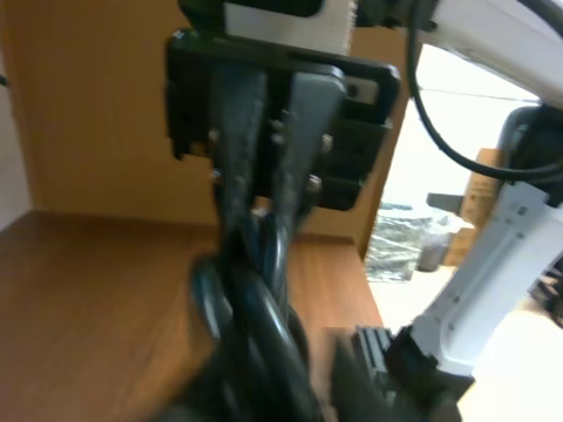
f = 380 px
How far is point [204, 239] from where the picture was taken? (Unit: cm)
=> 89.8 centimetres
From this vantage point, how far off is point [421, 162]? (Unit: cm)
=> 254.8 centimetres
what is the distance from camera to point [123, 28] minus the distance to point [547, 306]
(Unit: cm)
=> -150.7 centimetres
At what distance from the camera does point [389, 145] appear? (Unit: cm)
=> 87.5 centimetres
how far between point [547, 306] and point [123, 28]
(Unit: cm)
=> 265.0 centimetres
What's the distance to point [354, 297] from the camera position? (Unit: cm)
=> 75.4 centimetres
